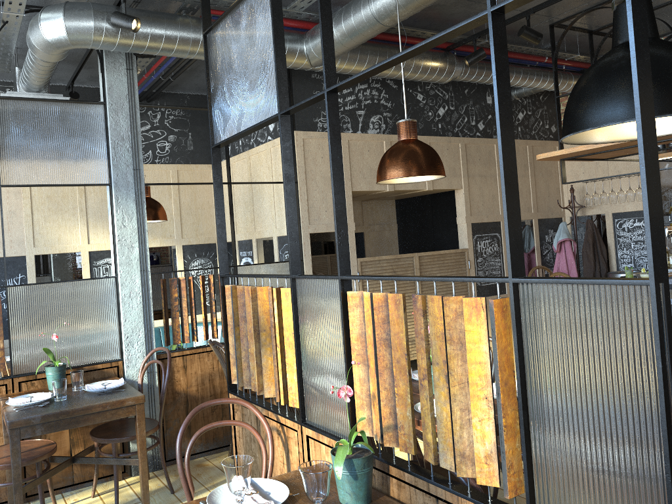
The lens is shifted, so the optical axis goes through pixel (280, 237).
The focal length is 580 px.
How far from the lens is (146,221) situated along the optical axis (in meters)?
4.23

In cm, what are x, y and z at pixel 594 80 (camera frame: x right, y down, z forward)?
(107, -53, 197)

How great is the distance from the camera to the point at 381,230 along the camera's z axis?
6.65m

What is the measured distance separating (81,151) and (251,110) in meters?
1.97

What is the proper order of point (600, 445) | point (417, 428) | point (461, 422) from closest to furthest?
point (600, 445)
point (461, 422)
point (417, 428)

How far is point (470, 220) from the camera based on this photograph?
588cm

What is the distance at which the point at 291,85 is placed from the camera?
16.3 feet

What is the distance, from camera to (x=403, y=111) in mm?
5552

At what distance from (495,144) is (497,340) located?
512 cm

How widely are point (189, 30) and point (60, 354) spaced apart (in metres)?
2.35

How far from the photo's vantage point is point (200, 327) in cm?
598

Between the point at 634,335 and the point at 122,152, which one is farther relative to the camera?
the point at 122,152

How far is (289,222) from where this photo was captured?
7.69 feet

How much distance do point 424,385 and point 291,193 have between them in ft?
3.18

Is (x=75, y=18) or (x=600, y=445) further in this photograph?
(x=75, y=18)

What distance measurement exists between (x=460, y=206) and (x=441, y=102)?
1071 mm

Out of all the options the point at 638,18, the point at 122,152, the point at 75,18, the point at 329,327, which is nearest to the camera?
the point at 638,18

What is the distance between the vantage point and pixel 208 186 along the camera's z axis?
21.1 feet

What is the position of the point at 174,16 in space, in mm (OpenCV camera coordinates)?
(-709, -1454, 3816)

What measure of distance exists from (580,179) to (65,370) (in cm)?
565

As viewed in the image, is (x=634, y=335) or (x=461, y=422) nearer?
(x=634, y=335)

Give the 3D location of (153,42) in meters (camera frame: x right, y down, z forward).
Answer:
(-0.83, -1.26, 3.75)

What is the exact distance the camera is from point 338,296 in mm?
2080
